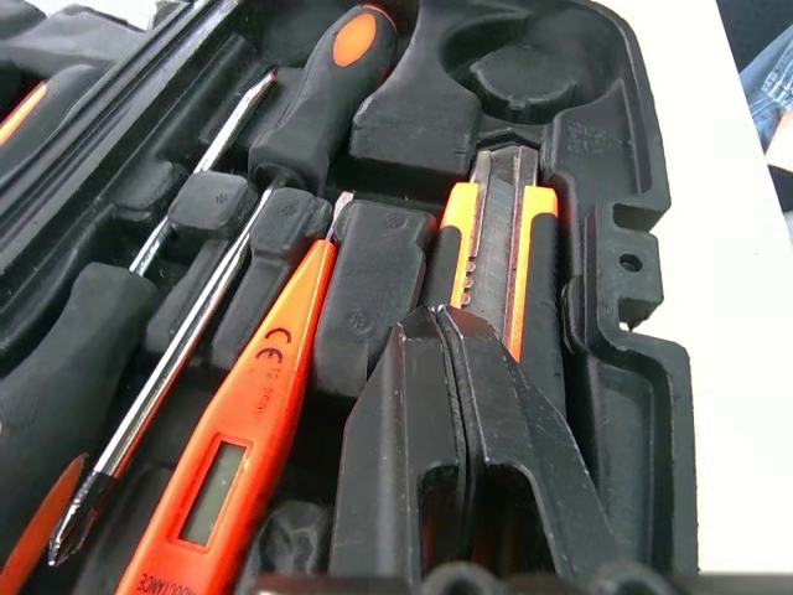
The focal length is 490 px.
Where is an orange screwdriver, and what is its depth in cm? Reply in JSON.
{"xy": [191, 550], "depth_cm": 7.6}
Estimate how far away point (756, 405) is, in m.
0.115
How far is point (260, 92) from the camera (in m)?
0.157
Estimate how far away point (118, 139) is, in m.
0.128
